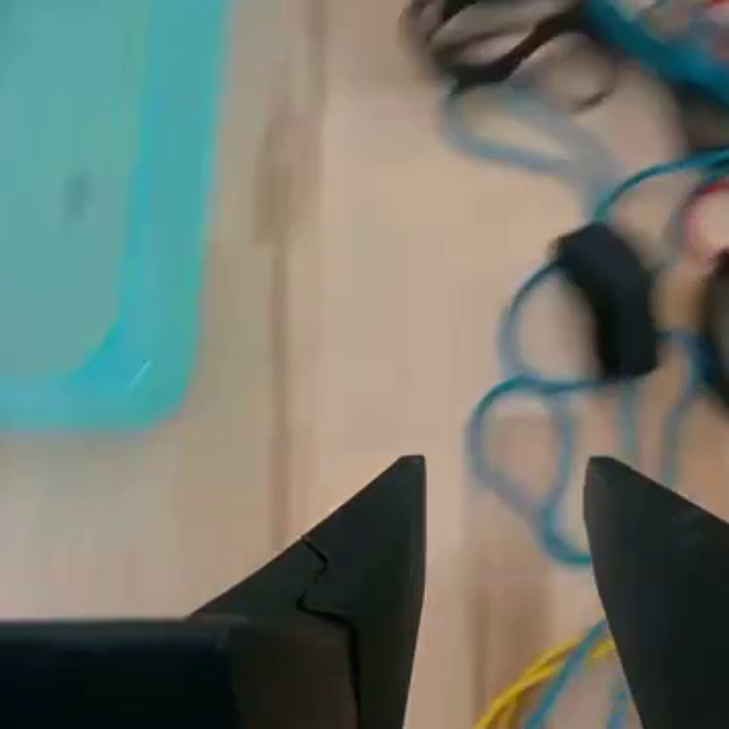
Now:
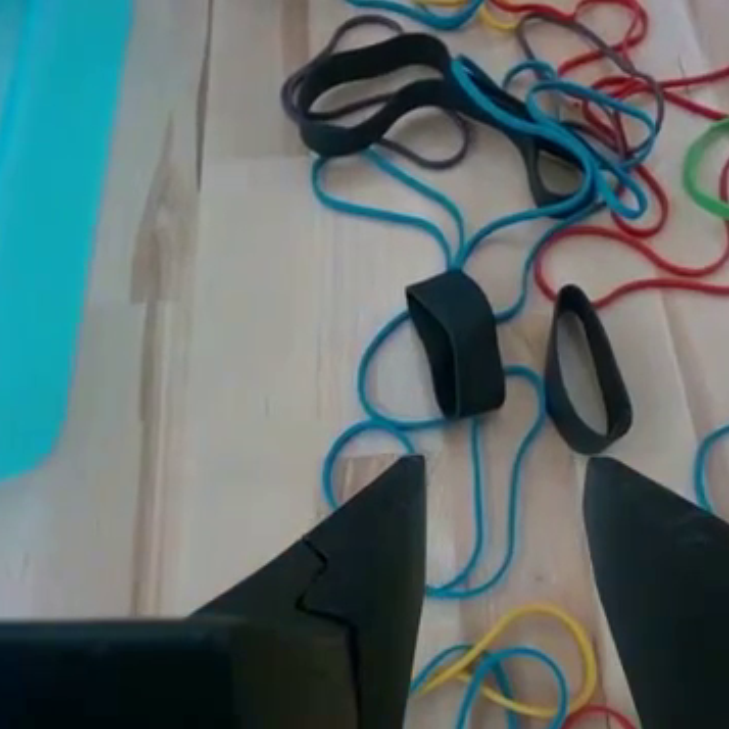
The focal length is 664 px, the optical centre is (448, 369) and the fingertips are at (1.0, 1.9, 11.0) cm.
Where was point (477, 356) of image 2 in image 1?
[627, 317]
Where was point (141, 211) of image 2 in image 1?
[260, 145]
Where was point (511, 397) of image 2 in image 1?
[665, 361]
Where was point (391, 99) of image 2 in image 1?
[527, 30]
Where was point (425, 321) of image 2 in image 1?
[579, 277]
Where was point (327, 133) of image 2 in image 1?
[459, 65]
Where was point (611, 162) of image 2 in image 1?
out of view
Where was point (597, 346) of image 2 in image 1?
out of view
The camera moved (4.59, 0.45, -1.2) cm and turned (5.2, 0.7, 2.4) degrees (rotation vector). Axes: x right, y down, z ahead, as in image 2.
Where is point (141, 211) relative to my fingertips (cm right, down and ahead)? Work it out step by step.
In image 1: (260, 145)
Lens distortion: small
Without the rotation = (260, 145) rotated by (-5.2, -0.7, -2.4) degrees = (248, 218)
Shift in x = 248 − 141 = 107 px
Pixels from centre = 248 − 448 = -200 px
Depth = (focal length × move right − pixels from centre × move ahead) / shift = (664 × 4.59 − (-200) × (-1.2)) / 107 = (3047.76 − 240) / 107 = 2807.76 / 107 = 26.2 cm
Right of the camera = (x − centre x) × depth / focal length = (141 − 448) × 26.2 / 664 = -12.1 cm
Down from the camera = (y − centre y) × depth / focal length = (211 − 369) × 26.2 / 664 = -6.2 cm
From the fingertips = (right, down, depth) − fingertips = (-12.1, -6.2, 26.2) − (1.0, 1.9, 11.0) = (-13.1, -8.1, 15.2) cm
Between the fingers? no
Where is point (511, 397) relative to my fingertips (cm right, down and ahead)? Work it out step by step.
In image 1: (665, 361)
Lens distortion: small
Without the rotation = (665, 361) rotated by (-5.2, -0.7, -2.4) degrees = (657, 412)
Shift in x = 657 − 511 = 146 px
Pixels from centre = 657 − 448 = 209 px
Depth = (focal length × move right − pixels from centre × move ahead) / shift = (664 × 4.59 − 209 × (-1.2)) / 146 = (3047.76 − (-250.8)) / 146 = 3298.56 / 146 = 22.6 cm
Right of the camera = (x − centre x) × depth / focal length = (511 − 448) × 22.6 / 664 = 2.1 cm
Down from the camera = (y − centre y) × depth / focal length = (397 − 369) × 22.6 / 664 = 1.0 cm
From the fingertips = (right, down, depth) − fingertips = (2.1, 1.0, 22.6) − (1.0, 1.9, 11.0) = (1.1, -0.9, 11.6) cm
Between the fingers? no
